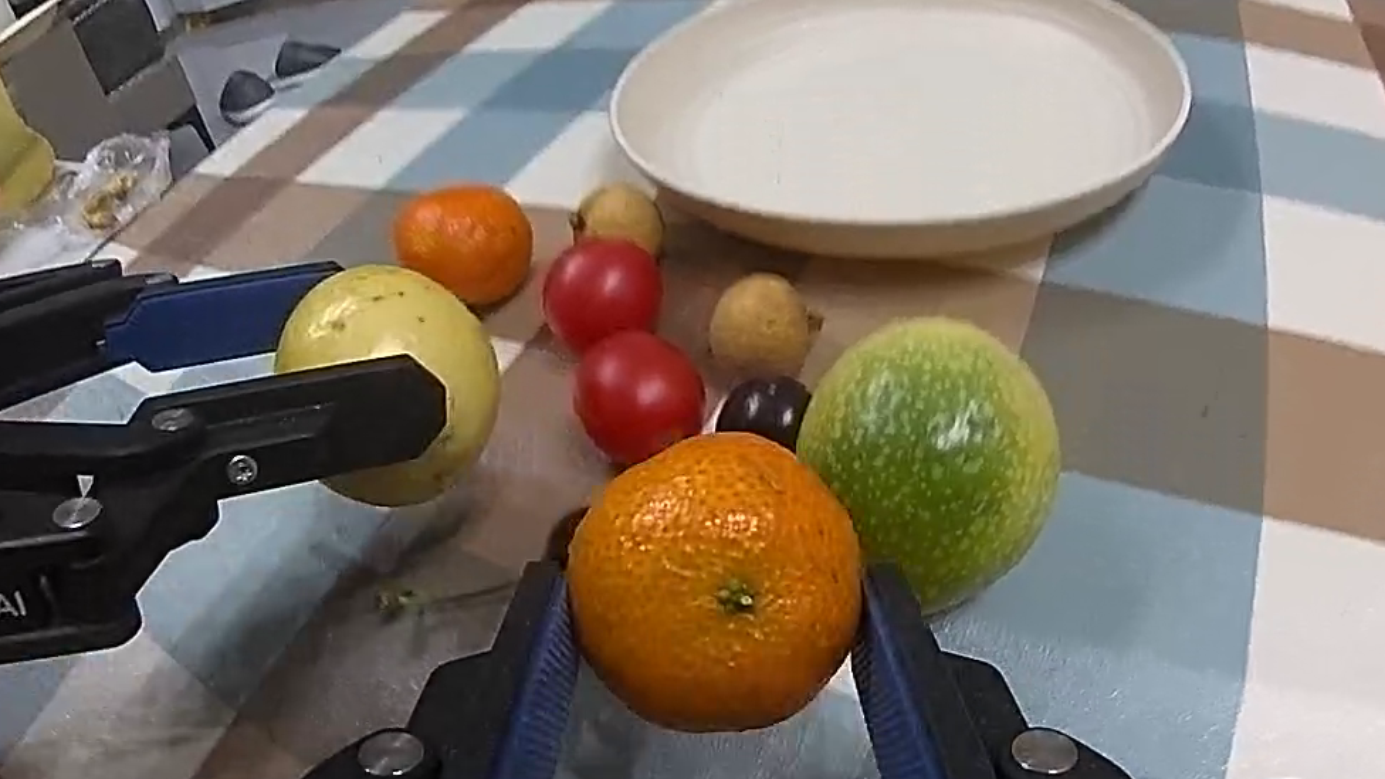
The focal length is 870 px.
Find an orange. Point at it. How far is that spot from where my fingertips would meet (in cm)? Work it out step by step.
Where the fingertips would meet: at (719, 616), depth ≈ 12.9 cm
Orange: at (715, 579), depth ≈ 11.1 cm
Forward = object depth − fingertip depth = 11.1 − 12.9 = -1.8 cm
Right of the fingertips ≈ -0.1 cm
Down from the fingertips ≈ -1.0 cm
Straight-line distance = √(forward² + right² + down²) = √((-1.8)² + (-0.1)² + (-1.0)²) = 2.1 cm
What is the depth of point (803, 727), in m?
0.164
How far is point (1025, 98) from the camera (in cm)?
31.6
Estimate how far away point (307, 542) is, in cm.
22.3
